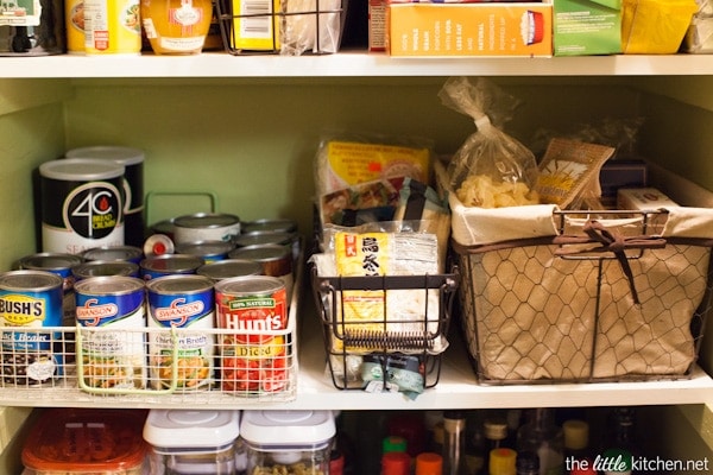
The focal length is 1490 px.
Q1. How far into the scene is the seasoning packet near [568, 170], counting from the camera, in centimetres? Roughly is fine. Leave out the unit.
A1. 161

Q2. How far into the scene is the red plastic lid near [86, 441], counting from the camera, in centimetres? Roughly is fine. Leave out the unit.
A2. 167

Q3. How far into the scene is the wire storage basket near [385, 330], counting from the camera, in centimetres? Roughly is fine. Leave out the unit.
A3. 152

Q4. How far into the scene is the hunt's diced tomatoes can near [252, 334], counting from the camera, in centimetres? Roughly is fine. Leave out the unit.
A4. 151

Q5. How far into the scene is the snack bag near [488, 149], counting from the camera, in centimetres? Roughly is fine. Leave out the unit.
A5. 162

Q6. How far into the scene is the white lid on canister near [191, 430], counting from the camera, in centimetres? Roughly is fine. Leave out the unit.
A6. 158

